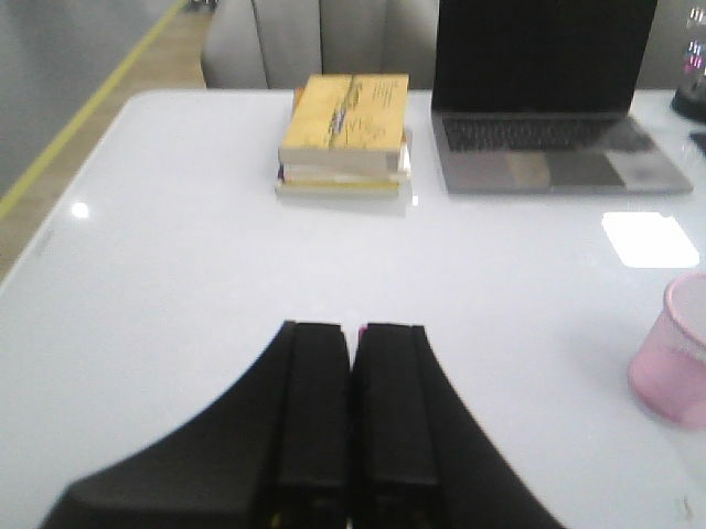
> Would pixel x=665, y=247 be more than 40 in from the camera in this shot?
No
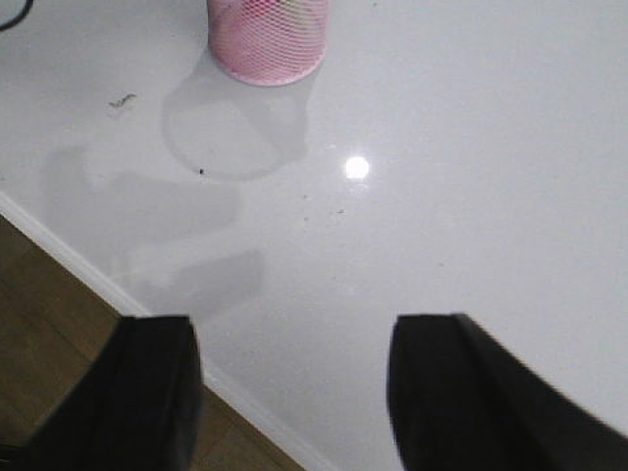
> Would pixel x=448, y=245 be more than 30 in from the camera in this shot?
No
